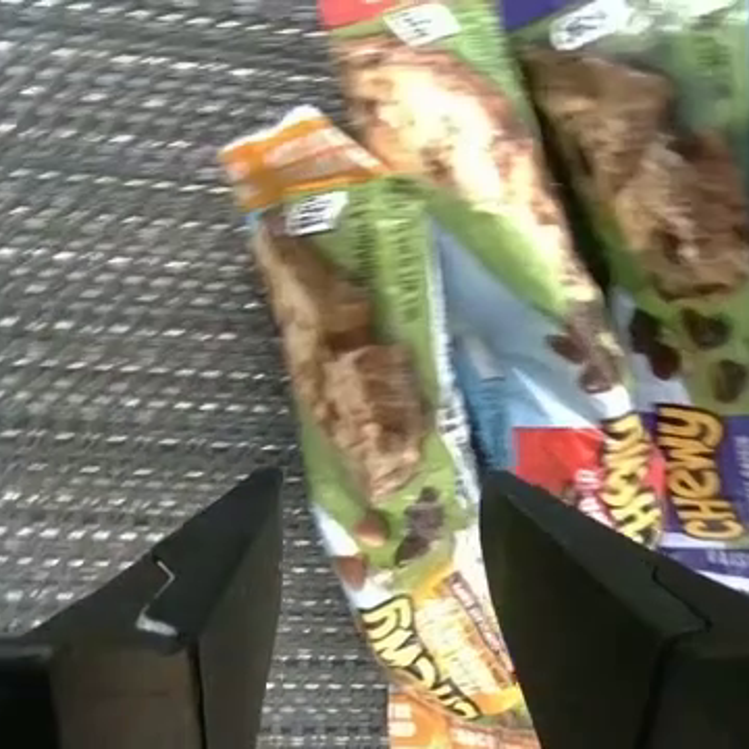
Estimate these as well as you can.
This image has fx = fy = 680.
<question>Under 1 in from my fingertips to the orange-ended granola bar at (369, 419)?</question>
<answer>yes</answer>
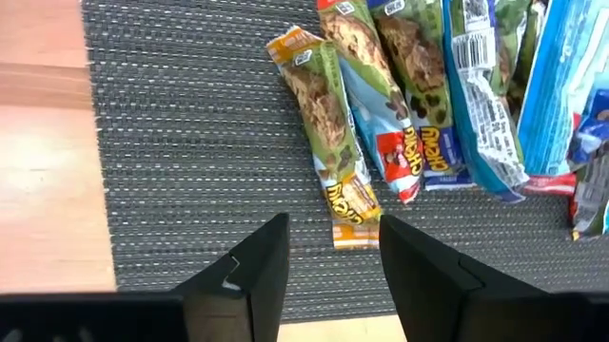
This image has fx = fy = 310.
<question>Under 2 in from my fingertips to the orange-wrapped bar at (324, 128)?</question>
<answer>no</answer>
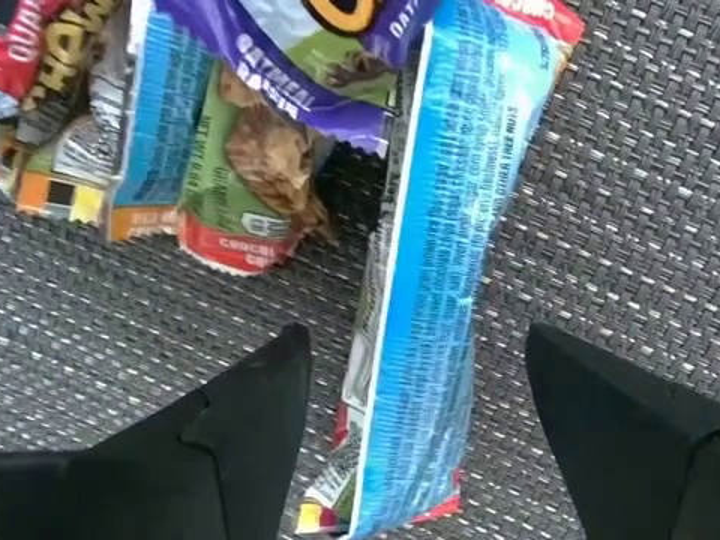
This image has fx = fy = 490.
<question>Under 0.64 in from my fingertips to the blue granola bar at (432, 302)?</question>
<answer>no</answer>
